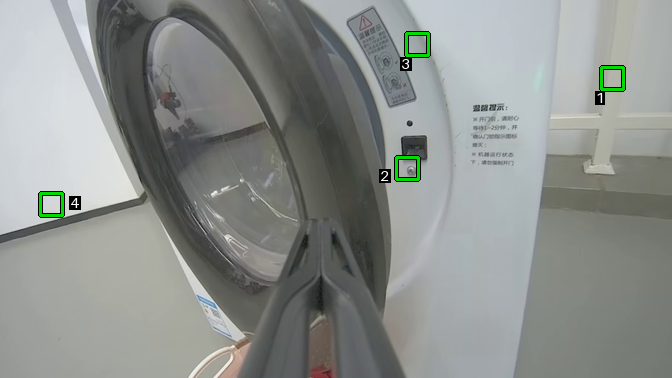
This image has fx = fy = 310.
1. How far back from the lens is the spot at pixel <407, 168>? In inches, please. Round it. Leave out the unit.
12
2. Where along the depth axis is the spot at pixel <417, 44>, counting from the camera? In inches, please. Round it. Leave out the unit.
9
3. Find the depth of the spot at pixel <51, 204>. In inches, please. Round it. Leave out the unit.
47
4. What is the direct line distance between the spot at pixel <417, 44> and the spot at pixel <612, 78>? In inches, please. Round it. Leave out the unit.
35
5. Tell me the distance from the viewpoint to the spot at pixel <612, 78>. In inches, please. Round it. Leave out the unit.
32
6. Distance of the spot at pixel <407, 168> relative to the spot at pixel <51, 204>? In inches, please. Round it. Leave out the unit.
62
